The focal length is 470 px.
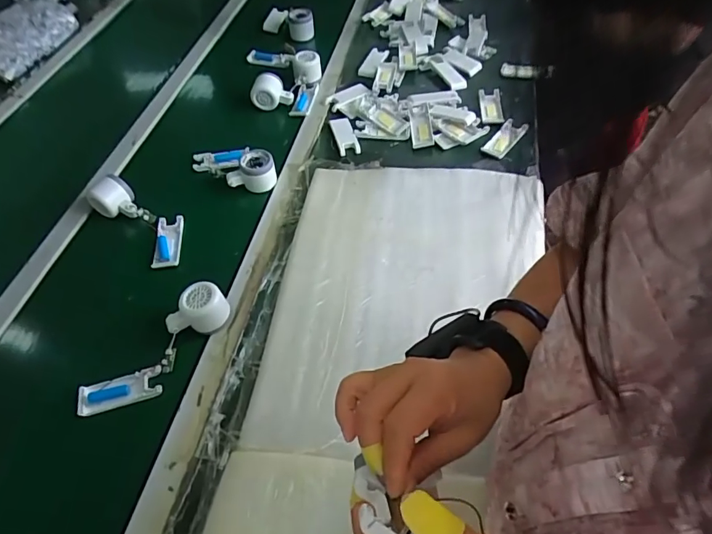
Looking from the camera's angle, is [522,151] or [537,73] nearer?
[522,151]

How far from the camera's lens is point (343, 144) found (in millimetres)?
876

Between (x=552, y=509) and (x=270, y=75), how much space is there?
881 mm

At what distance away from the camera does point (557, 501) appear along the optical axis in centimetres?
28.2

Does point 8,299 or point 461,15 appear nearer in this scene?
point 8,299

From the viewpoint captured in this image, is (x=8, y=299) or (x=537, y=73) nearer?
(x=8, y=299)

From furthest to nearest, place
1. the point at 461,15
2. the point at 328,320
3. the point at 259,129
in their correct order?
the point at 461,15 > the point at 259,129 > the point at 328,320

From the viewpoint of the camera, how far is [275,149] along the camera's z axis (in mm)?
1014

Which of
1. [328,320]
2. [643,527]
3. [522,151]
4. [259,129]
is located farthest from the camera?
[259,129]

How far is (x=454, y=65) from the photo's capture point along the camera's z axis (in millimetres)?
1055

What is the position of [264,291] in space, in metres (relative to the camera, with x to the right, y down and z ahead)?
(-0.136, 0.036, 0.679)

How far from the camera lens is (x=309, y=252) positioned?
70.2cm

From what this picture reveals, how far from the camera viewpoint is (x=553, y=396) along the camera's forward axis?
30.4cm

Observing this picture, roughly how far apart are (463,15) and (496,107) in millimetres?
417

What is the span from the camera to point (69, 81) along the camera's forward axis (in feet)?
3.913

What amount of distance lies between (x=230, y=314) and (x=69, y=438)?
24.3 centimetres

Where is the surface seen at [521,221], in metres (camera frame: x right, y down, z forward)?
(0.256, -0.070, 0.736)

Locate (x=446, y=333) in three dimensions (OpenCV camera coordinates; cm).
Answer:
(7.9, 5.8, 41.4)

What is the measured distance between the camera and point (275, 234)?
75.8 cm

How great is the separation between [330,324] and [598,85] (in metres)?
0.954

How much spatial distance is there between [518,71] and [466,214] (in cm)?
48.4

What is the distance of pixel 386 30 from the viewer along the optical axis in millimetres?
1157

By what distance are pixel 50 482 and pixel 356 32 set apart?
1063mm
